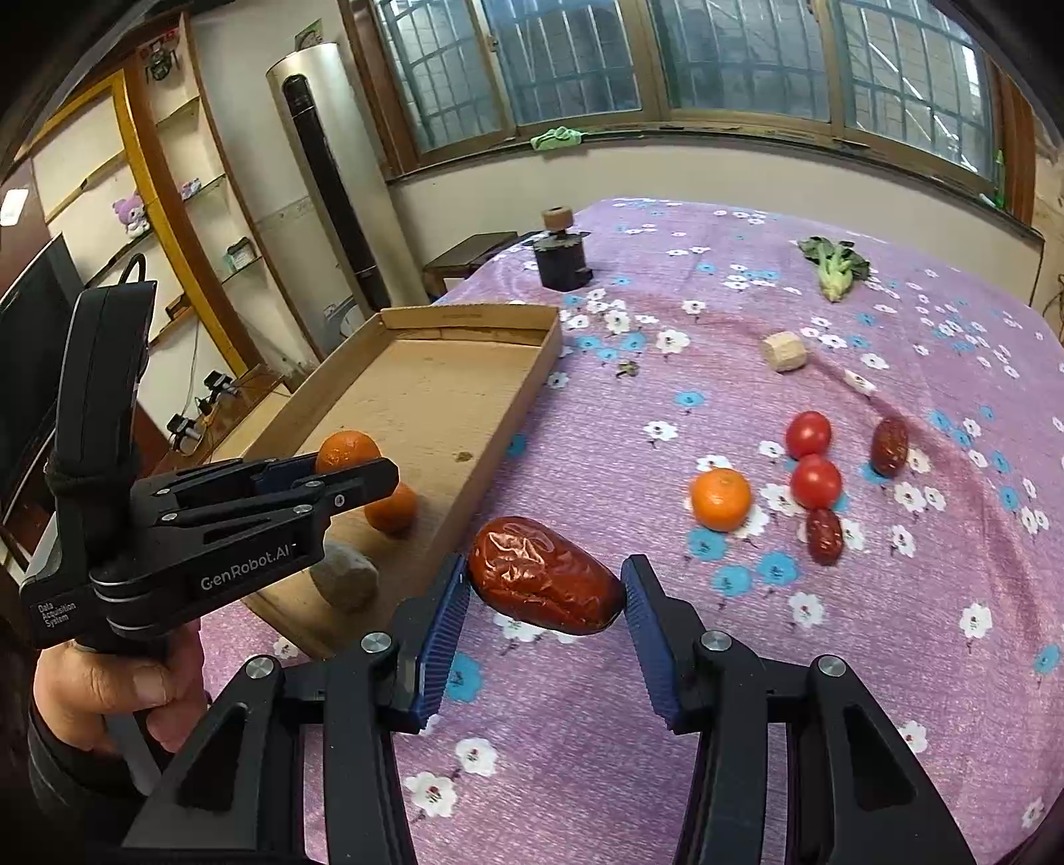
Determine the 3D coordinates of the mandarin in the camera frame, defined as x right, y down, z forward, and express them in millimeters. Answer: (89, 21, 191)
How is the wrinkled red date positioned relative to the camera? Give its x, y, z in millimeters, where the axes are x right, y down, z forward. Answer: (1, 32, 108)
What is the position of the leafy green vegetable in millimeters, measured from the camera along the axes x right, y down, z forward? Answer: (327, -216, 338)
